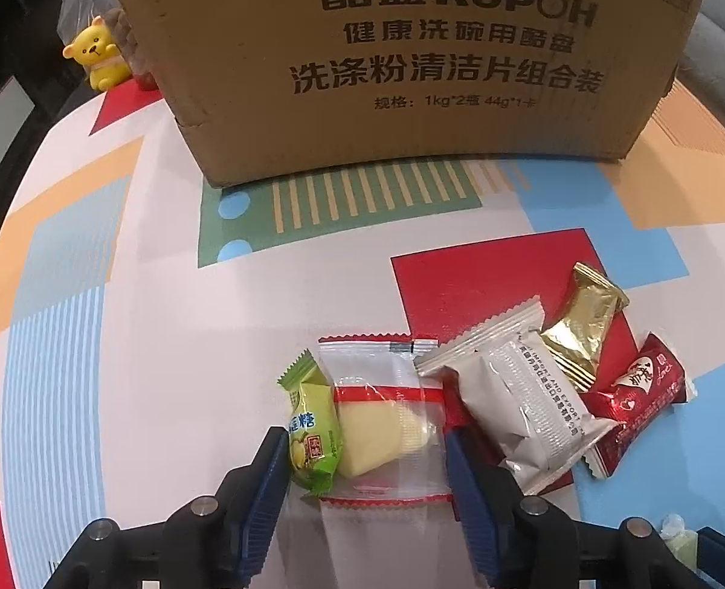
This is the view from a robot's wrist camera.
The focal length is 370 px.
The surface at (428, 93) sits 14 centimetres from the camera.
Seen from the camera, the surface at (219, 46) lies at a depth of 10 centimetres.
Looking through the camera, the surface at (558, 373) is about 10 centimetres away.
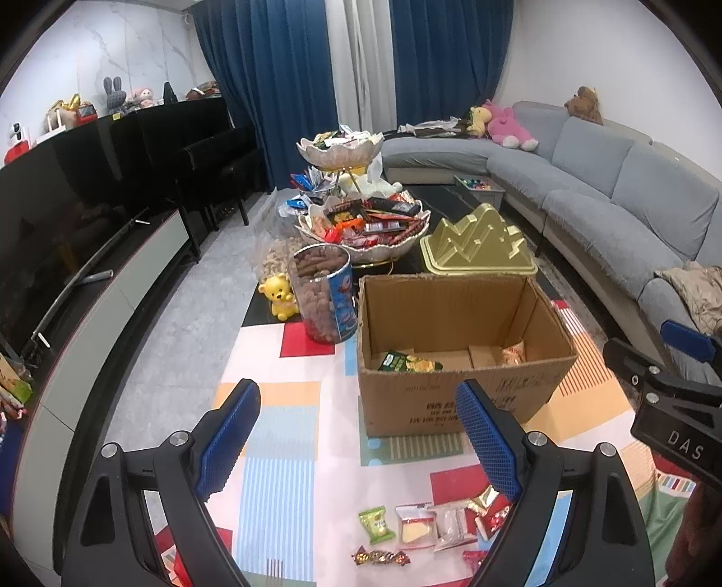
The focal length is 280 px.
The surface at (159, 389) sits 87 centimetres from the camera.
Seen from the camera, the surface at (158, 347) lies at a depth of 105 centimetres.
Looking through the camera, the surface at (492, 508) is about 24 centimetres away.
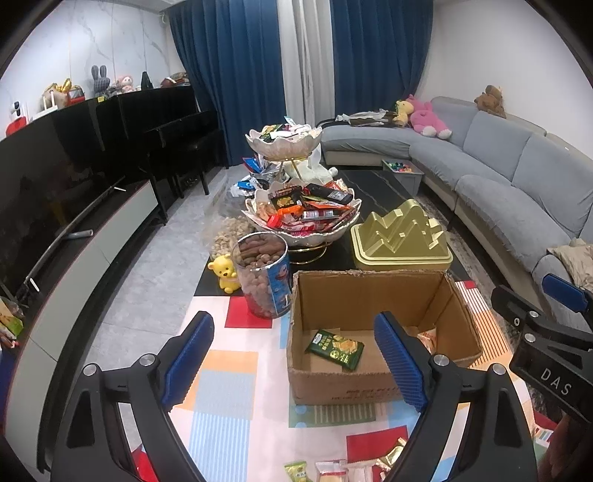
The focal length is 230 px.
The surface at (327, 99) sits 206 centimetres from the camera.
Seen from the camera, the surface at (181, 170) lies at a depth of 174 centimetres.
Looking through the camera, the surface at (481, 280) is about 89 centimetres away.
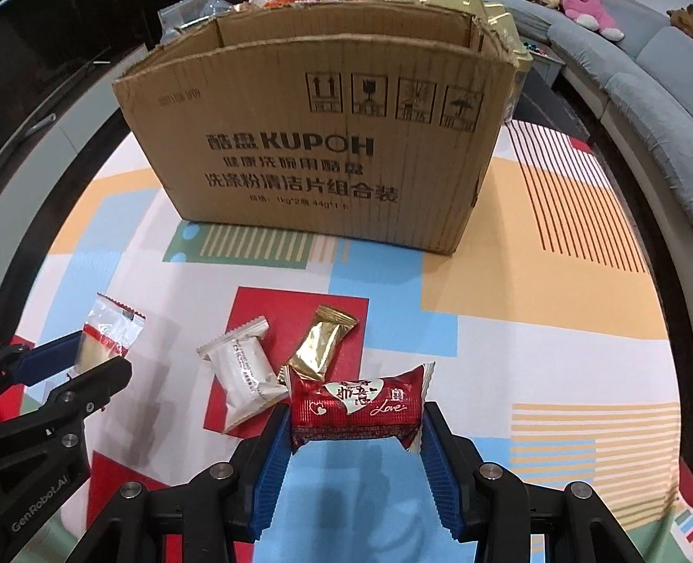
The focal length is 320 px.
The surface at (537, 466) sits 15 centimetres from the camera.
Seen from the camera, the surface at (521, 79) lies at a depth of 27 centimetres.
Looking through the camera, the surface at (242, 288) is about 23 centimetres away.
